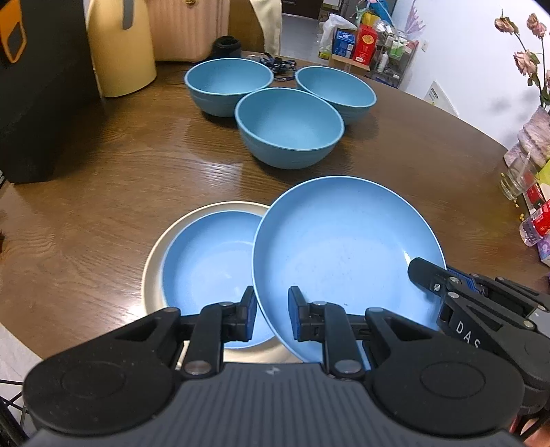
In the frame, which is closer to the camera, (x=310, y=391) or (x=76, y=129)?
(x=310, y=391)

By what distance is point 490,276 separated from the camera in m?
0.32

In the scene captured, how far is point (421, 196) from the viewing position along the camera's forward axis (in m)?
0.38

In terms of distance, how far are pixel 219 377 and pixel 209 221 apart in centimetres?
23.2

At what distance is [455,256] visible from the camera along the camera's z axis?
327 millimetres

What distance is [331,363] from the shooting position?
0.06 m

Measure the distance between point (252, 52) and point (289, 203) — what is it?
608 millimetres

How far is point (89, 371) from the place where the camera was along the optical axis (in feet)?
0.15

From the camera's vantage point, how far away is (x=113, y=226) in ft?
0.94

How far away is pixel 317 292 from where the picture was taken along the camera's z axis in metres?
0.17

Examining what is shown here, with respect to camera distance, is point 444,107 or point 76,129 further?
point 444,107

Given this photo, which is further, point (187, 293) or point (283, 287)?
point (187, 293)

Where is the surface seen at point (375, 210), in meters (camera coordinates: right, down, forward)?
(0.081, -0.015, 0.194)

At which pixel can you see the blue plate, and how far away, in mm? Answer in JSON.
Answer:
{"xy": [344, 248], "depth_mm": 186}

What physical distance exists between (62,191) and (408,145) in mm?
631

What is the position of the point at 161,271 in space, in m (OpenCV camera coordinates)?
(-0.112, 0.042, 0.234)

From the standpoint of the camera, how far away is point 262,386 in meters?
0.05

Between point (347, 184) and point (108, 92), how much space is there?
1.771ft
